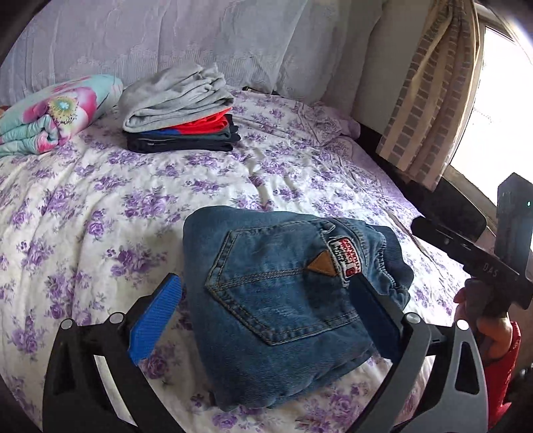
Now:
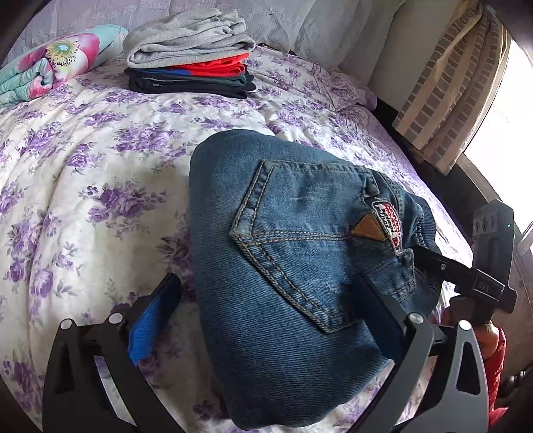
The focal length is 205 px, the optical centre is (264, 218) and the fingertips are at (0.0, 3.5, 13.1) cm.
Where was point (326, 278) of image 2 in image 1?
[276, 306]
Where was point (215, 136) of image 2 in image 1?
[198, 213]
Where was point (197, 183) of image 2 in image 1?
[187, 251]
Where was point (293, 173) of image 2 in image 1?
[252, 236]
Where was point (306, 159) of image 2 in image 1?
[264, 224]
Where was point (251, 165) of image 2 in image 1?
[221, 236]
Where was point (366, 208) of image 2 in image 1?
[324, 245]
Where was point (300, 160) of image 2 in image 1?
[259, 225]
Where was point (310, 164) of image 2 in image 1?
[267, 227]
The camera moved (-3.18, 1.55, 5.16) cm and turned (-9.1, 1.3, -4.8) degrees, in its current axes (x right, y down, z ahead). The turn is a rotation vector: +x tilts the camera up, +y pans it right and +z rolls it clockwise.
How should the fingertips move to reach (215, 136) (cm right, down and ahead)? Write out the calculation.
In image 1: (198, 213)
Lens distortion: too large to triangulate
Depth by eye ≈ 13.2 cm
Right of the camera ≈ -3.4 cm
Down from the camera ≈ -5.7 cm
Offset = (right, down, depth) - fingertips = (-3.4, -5.7, 13.2) - (0.0, 3.5, 13.1) = (-3.4, -9.2, 0.1) cm
Between the fingers? no
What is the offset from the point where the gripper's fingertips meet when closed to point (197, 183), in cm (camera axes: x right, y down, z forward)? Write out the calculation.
In image 1: (187, 251)
Lens distortion: too large to triangulate
Depth by eye ≈ 11.3 cm
Right of the camera ≈ -3.9 cm
Down from the camera ≈ -2.0 cm
Offset = (right, down, depth) - fingertips = (-3.9, -2.0, 11.3) - (0.0, 3.5, 13.1) = (-3.9, -5.5, -1.8) cm
Between the fingers? no
